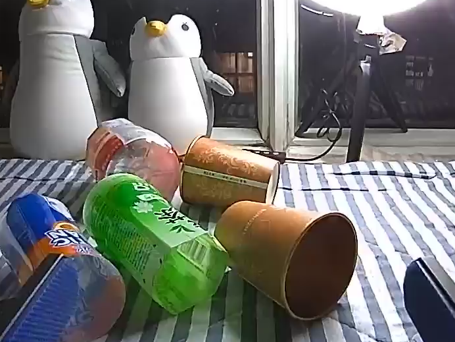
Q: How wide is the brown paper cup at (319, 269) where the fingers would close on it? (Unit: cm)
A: Measured across, the brown paper cup at (319, 269) comes to 5.8 centimeters.
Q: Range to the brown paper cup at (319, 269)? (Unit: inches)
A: The brown paper cup at (319, 269) appears at a camera distance of 10.7 inches.
